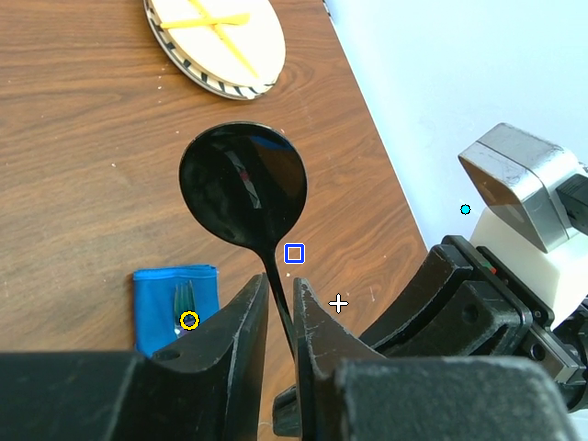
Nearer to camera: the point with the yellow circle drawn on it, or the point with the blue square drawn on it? point with the yellow circle drawn on it
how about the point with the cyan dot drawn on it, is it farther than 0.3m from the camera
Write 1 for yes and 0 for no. 1
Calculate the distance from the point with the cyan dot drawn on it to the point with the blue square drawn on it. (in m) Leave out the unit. 0.424
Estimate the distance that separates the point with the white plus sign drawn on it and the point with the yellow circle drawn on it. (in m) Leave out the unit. 0.241
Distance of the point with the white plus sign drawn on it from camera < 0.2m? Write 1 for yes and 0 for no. 0
